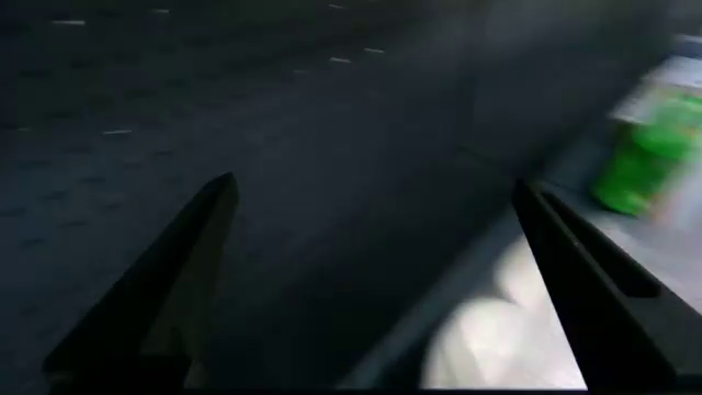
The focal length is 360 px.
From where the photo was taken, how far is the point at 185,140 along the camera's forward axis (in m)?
0.294

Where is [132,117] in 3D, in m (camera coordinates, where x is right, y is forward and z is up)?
(-0.157, 0.260, 0.060)

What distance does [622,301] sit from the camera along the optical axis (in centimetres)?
7.8

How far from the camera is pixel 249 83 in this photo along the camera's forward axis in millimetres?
315

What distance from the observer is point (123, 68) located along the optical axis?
0.798 feet

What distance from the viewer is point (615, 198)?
0.493m

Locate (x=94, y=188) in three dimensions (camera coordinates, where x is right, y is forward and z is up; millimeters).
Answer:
(-185, 262, 10)

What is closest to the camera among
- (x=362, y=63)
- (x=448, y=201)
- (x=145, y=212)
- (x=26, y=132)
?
(x=26, y=132)

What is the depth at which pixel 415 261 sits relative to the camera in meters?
0.434

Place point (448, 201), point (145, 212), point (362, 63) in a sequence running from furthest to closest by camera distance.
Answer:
point (448, 201) > point (362, 63) > point (145, 212)

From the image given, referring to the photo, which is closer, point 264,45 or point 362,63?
point 264,45

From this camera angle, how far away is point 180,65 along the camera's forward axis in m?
0.268

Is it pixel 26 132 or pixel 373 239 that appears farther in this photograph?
pixel 373 239

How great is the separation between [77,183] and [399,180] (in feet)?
1.306

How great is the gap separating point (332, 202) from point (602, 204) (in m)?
0.381

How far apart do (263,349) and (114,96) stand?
256 mm

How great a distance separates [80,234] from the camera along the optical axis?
267 mm

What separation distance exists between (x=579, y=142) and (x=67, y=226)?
729 mm

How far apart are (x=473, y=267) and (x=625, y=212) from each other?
25.4cm

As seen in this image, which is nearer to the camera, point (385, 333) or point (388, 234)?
point (385, 333)

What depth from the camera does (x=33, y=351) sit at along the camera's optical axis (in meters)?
0.280

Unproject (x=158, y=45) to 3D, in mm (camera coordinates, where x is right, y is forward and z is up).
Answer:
(-134, 252, 109)

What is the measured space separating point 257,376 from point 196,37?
0.966 feet
